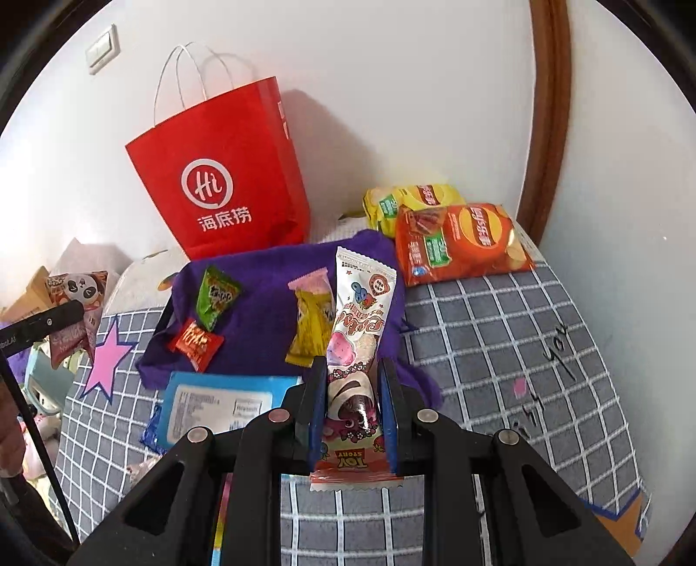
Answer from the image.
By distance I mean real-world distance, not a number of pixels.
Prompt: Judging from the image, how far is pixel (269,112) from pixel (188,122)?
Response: ~11 centimeters

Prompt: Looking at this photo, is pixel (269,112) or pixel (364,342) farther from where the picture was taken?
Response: pixel (269,112)

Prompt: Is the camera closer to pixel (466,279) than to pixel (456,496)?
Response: no

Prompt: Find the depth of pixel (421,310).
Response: ~31 centimeters

